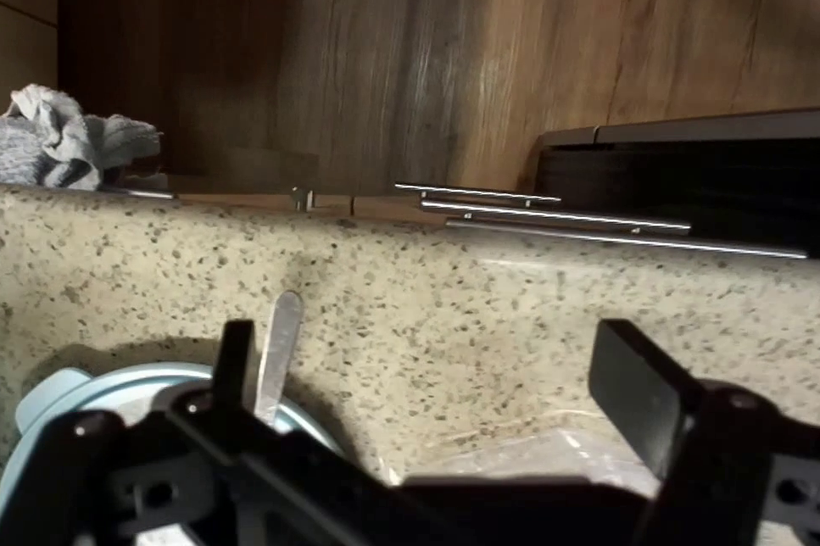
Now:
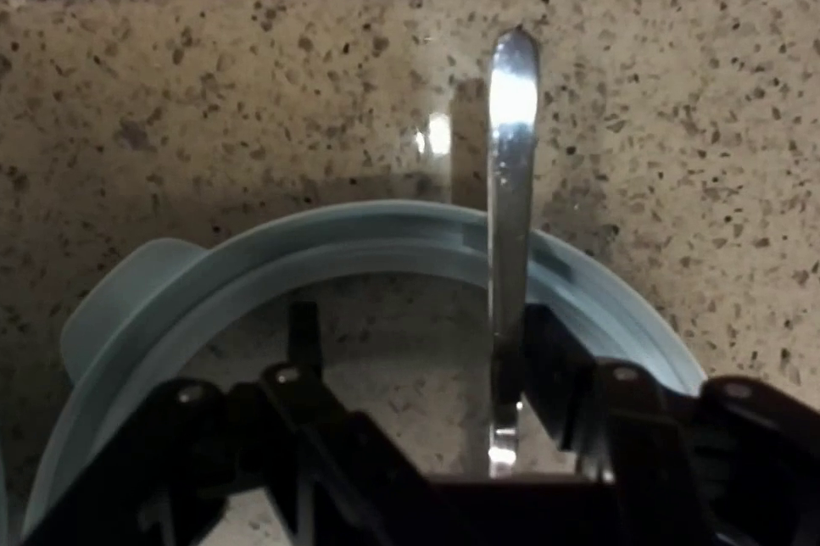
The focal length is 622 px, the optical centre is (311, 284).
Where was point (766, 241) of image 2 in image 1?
[443, 417]
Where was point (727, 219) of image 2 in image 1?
[421, 400]
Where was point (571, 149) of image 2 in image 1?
[331, 343]
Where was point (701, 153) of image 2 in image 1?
[415, 358]
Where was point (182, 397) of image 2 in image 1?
on the gripper
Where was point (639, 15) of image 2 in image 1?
[395, 265]
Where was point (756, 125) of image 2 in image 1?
[457, 347]
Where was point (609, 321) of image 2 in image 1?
hidden
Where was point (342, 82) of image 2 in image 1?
[196, 281]
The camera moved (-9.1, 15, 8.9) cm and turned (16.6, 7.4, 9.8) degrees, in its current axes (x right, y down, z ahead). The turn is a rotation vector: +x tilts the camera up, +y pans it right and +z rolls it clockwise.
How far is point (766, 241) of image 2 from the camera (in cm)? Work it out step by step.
Same point in image 1: (443, 417)
Lens distortion: small
Without the rotation = (443, 417) rotated by (-16.6, -7.4, -9.8) degrees = (409, 597)
Parallax in x = 409 - 766 = -357 px
Pixels from centre = 409 - 311 = 98 px
Depth = (focal length * move right - pixels from centre * move ahead) / parallax = (622 * (-9.1) - 98 * 8.9) / (-357) = (-5660.2 - 872.2) / (-357) = -6532.4 / (-357) = 18.3 cm
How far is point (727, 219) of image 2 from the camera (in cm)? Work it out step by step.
Same point in image 1: (421, 400)
Lens distortion: small
Without the rotation = (421, 400) rotated by (-16.6, -7.4, -9.8) degrees = (382, 582)
Parallax in y = 582 - 219 = 363 px
Pixels from centre = 582 - 284 = 298 px
Depth = (focal length * move down - pixels from centre * move ahead) / parallax = (622 * 15 - 298 * 8.9) / 363 = (9330 - 2652.2) / 363 = 6677.8 / 363 = 18.4 cm
